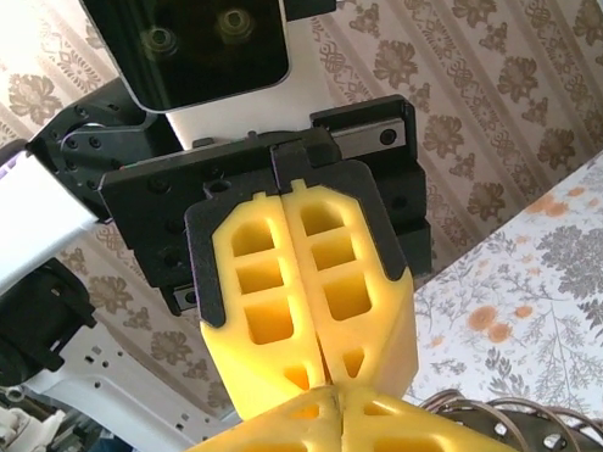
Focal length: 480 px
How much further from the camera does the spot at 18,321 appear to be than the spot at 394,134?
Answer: approximately 23.6 cm
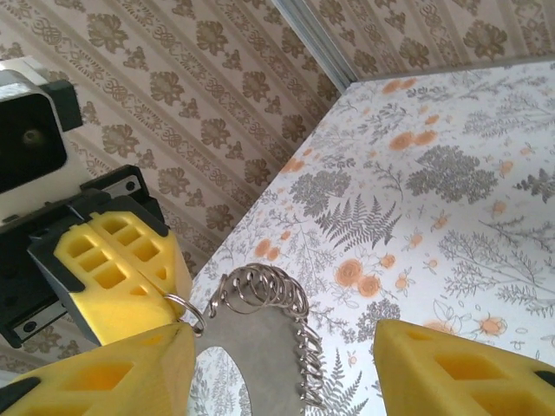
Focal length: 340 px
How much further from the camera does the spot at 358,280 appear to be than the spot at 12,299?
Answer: approximately 27.7 cm
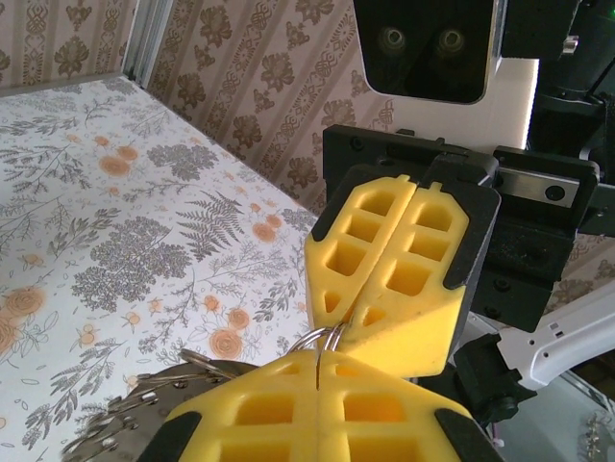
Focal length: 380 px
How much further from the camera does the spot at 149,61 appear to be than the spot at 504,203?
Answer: approximately 60.5 cm
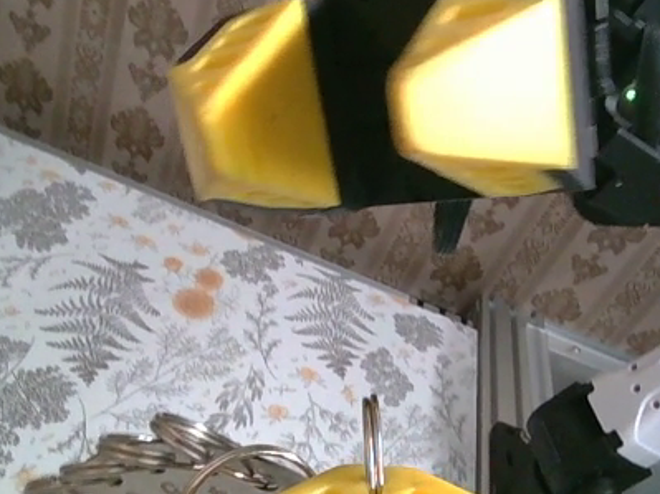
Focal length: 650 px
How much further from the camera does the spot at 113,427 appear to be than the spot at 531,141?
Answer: approximately 38.5 cm
